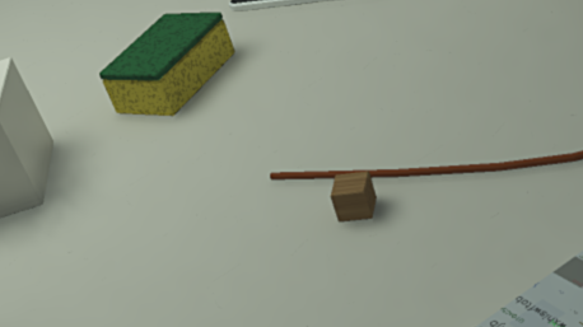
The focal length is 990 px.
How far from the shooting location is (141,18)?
0.971m

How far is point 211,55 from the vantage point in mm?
814

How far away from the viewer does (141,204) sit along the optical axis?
687 millimetres

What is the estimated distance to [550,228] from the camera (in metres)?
0.545
